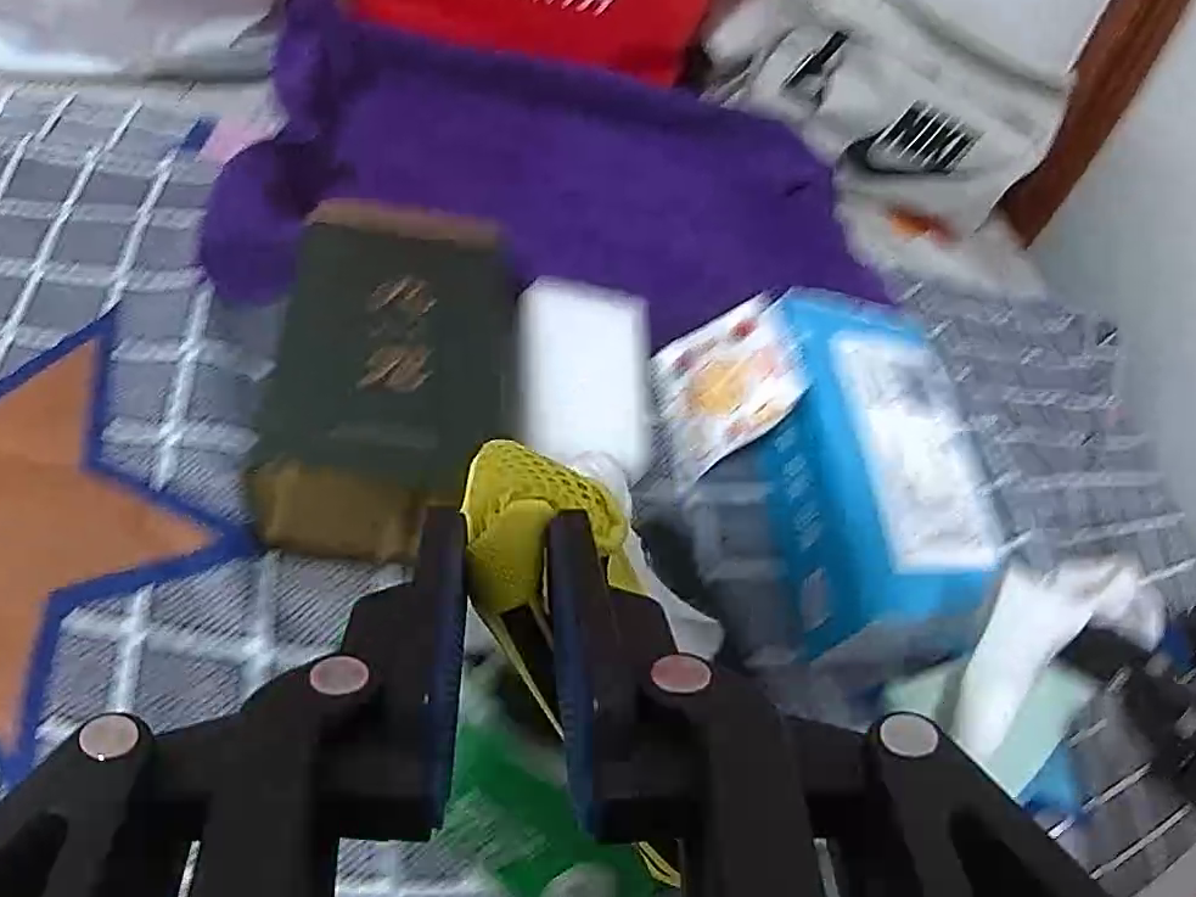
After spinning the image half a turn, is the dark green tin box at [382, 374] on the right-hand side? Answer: yes
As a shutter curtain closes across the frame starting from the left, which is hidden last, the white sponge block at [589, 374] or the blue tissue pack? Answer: the blue tissue pack
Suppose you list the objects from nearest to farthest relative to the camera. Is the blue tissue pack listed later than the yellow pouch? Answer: yes
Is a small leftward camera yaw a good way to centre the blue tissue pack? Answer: no
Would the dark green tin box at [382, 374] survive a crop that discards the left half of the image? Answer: no
